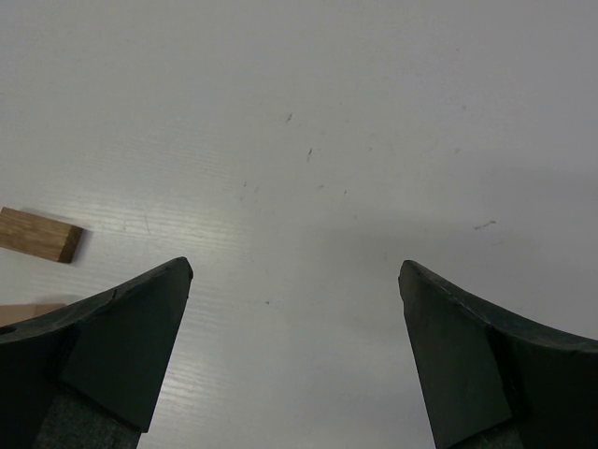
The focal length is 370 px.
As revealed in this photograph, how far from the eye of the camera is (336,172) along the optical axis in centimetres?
29.8

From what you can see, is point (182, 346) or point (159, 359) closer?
point (159, 359)

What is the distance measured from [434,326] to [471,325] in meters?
0.025

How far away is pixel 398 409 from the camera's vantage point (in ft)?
0.862

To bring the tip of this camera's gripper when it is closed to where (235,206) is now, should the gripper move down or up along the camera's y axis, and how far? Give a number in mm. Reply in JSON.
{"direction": "up", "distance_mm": 31}

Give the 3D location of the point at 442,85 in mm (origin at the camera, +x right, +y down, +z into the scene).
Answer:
(116, -117, 312)

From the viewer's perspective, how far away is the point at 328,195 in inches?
11.58

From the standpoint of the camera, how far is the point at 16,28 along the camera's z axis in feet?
1.074

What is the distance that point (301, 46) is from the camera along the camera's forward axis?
321 millimetres

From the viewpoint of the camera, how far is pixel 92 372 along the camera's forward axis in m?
0.084

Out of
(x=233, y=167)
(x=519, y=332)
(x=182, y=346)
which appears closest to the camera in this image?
(x=519, y=332)

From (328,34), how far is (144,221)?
0.738 feet

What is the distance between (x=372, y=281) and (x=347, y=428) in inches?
4.21

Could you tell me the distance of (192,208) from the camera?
29.3 centimetres

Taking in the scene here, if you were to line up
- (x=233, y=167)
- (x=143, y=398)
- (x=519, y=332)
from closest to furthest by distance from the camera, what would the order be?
1. (x=519, y=332)
2. (x=143, y=398)
3. (x=233, y=167)

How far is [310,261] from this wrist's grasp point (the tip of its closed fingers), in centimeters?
13.6

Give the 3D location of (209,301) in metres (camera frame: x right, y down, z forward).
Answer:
(-0.074, 0.060, 0.279)

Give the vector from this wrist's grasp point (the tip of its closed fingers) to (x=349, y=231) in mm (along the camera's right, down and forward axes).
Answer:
(39, -11, 139)

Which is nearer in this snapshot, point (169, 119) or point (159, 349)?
point (159, 349)

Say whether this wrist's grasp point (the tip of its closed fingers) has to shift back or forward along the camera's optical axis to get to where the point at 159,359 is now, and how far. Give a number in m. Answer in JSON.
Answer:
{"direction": "back", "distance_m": 0.028}

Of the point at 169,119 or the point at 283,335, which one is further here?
the point at 169,119

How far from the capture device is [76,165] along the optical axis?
0.989 ft

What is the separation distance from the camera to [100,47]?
1.060 ft

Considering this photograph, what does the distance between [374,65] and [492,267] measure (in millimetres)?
194

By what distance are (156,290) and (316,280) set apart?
0.568 feet

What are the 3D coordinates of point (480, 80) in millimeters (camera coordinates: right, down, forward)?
(150, -122, 313)

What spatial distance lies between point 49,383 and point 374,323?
0.231m
